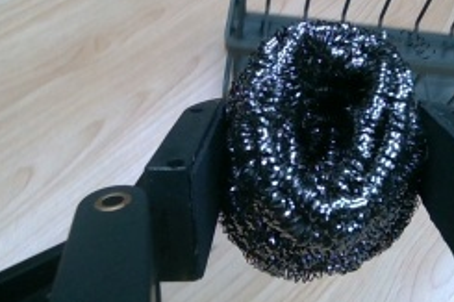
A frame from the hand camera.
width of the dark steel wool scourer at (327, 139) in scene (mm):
42
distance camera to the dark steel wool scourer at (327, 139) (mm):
87
